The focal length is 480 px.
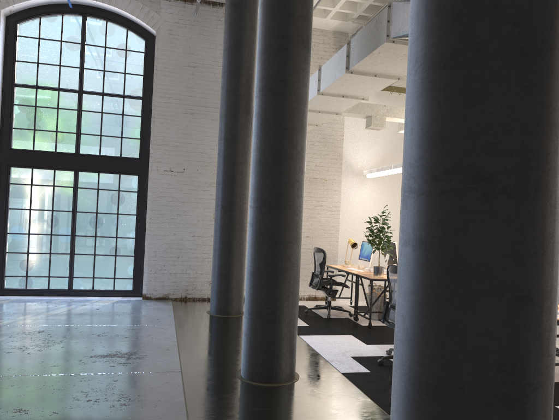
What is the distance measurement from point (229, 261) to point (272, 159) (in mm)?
3301

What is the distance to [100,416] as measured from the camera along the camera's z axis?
11.7 ft

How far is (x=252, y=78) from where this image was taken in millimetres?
7630

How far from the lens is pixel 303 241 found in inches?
364

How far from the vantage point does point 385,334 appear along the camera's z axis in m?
6.72

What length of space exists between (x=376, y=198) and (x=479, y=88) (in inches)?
323

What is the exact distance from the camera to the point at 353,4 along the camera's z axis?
8463 millimetres

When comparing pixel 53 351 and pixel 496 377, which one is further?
pixel 53 351

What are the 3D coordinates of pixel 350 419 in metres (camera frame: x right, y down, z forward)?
(0.55, 1.56, 3.76)

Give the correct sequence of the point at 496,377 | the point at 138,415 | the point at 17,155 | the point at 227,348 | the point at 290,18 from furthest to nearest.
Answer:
the point at 17,155 → the point at 227,348 → the point at 290,18 → the point at 138,415 → the point at 496,377

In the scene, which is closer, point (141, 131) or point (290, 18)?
point (290, 18)

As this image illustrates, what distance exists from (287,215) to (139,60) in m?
5.78

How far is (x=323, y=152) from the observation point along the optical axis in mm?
9318

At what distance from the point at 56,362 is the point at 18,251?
431 centimetres

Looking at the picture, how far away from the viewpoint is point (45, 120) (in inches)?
332

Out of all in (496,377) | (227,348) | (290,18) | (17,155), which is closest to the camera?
(496,377)

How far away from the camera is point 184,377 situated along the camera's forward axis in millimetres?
4545

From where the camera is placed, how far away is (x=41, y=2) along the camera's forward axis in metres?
8.25

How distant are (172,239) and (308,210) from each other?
259 cm

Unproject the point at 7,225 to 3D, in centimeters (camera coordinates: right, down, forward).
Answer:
(-465, 14, 827)

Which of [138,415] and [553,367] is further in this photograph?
[138,415]

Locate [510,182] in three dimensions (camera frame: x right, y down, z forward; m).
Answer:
(0.70, -0.11, 1.47)

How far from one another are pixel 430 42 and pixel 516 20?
10.1 inches
